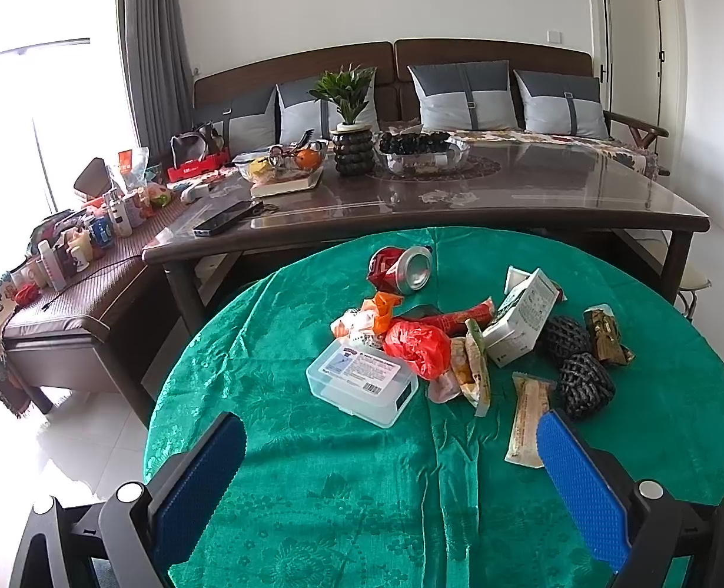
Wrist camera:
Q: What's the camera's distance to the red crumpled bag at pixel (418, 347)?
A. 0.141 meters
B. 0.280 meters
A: B.
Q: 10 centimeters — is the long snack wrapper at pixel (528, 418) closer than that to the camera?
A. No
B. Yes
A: A.
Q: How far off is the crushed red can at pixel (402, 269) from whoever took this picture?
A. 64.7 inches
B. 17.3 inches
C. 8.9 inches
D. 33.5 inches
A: B.
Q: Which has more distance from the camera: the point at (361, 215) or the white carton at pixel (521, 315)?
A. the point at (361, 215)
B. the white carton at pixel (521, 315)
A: A.
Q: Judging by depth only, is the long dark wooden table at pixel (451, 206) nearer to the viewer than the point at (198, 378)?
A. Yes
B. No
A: B.
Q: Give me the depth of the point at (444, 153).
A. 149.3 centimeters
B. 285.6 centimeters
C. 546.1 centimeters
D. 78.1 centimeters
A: D.
